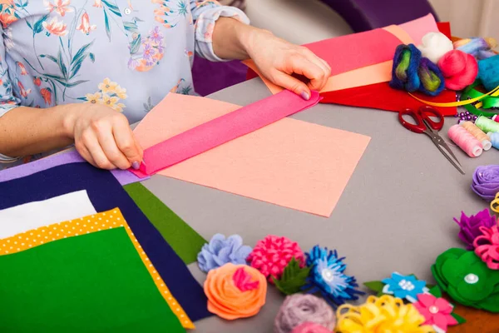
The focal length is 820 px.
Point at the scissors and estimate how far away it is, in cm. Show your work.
Location: (429, 130)
Edges: (411, 109), (463, 174)
Size in pixels = sqrt((463 - 411)^2 + (174 - 109)^2) = 83 px
Actual size ≈ 11.4 cm
Distance from the camera = focal length * actual size / size in pixels = 820 * 11.4 / 83 = 112.6 cm
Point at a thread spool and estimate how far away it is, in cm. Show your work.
Location: (466, 141)
Edges: (451, 127), (481, 154)
Size in pixels = sqrt((481 - 451)^2 + (154 - 127)^2) = 40 px
Actual size ≈ 5.3 cm
Distance from the camera = focal length * actual size / size in pixels = 820 * 5.3 / 40 = 108.7 cm
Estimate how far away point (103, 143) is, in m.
1.033
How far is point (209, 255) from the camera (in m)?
0.922
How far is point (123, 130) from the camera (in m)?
1.034
